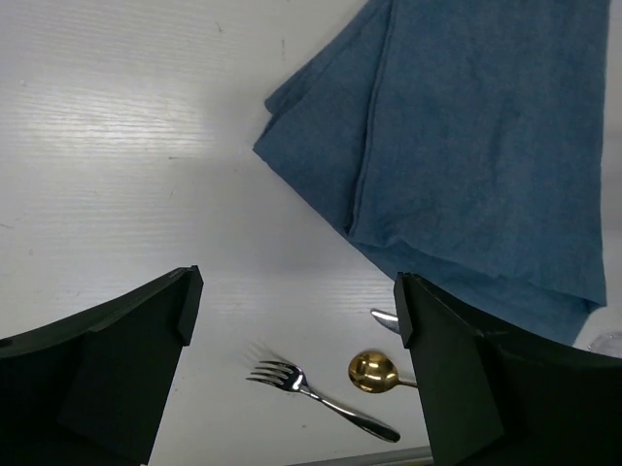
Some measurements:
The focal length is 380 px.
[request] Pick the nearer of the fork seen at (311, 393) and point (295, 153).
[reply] point (295, 153)
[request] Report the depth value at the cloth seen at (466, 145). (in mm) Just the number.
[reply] 318
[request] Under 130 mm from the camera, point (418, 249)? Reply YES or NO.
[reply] NO
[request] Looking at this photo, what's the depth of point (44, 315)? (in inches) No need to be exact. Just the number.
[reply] 11
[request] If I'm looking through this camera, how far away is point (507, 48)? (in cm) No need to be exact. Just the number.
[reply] 31
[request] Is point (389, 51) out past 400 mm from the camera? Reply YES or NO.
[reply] NO
